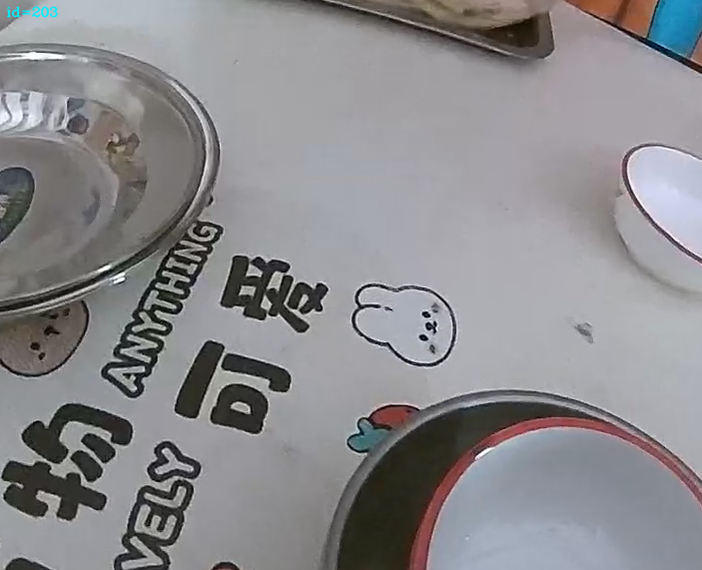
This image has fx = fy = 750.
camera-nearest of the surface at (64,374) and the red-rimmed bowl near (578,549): The red-rimmed bowl near (578,549).
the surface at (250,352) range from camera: 10.0 in.
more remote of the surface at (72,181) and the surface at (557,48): The surface at (557,48).
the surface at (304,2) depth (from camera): 18.2 in.
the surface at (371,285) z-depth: 11.5 in.
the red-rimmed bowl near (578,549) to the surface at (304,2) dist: 15.5 in.
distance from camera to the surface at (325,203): 12.7 in.
